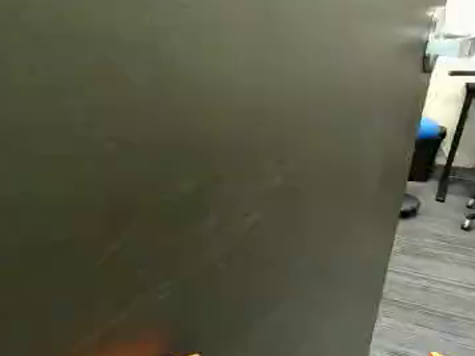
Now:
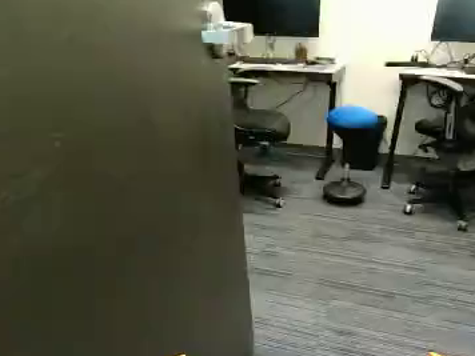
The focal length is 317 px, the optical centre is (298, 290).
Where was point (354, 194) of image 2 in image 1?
[408, 206]
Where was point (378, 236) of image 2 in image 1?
[433, 252]
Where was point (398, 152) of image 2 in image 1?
[456, 164]
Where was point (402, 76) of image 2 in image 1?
[468, 86]
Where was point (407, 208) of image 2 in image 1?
[465, 224]
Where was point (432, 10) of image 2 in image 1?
out of view
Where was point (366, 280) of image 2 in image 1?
[421, 299]
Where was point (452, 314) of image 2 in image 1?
out of view
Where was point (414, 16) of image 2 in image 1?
out of view
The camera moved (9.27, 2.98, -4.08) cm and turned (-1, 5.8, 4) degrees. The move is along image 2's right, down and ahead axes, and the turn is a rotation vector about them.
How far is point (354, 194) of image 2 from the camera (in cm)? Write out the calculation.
Match in image 1: (408, 206)
Lens distortion: small
With the camera's turn undone = (408, 206) rotated by (1, -5.8, -4) degrees = (368, 196)
Shift in x = 368 − 354 = 14 px
Pixels from centre = 368 − 298 = 70 px
Depth = (focal length × move right − pixels from centre × move ahead) / shift = (317 × 9.27 − 70 × (-4.08)) / 14 = (2938.59 − (-285.6)) / 14 = 3224.19 / 14 = 230.3 cm
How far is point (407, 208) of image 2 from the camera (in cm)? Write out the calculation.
Match in image 1: (465, 224)
Lens distortion: small
With the camera's turn undone = (465, 224) rotated by (1, -5.8, -4) degrees = (422, 211)
Shift in x = 422 − 407 = 15 px
Pixels from centre = 422 − 298 = 124 px
Depth = (focal length × move right − pixels from centre × move ahead) / shift = (317 × 9.27 − 124 × (-4.08)) / 15 = (2938.59 − (-505.92)) / 15 = 3444.51 / 15 = 229.6 cm
